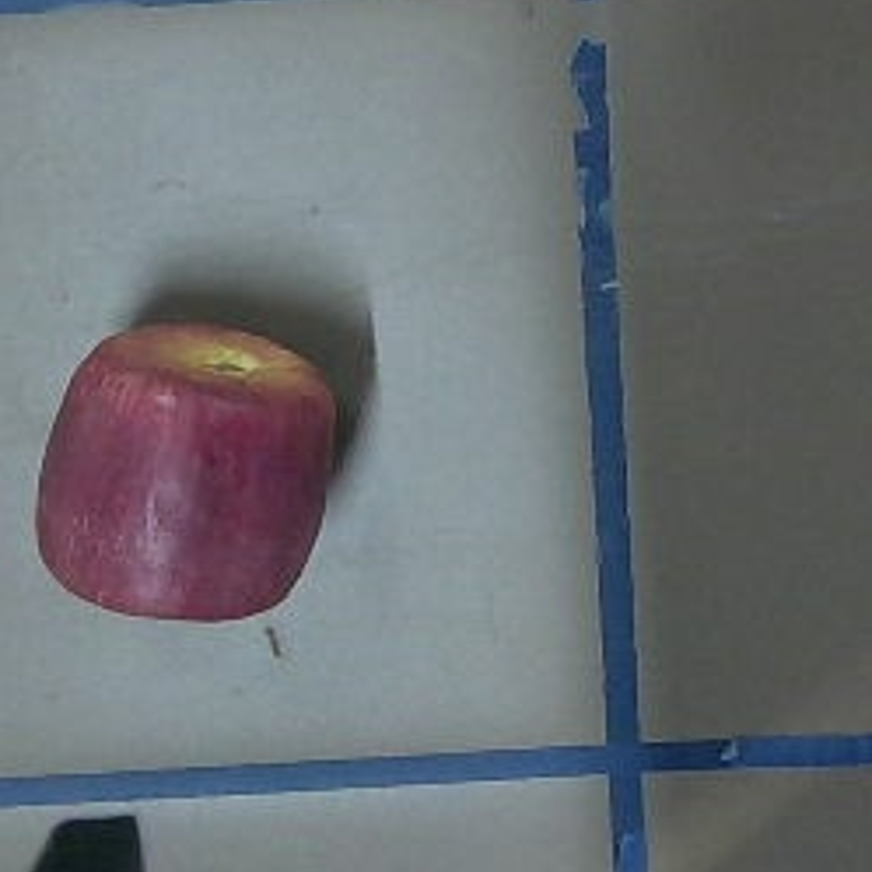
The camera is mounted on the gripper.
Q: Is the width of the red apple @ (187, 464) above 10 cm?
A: no
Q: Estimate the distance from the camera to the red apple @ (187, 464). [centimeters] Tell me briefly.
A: Roughly 39.8 cm.
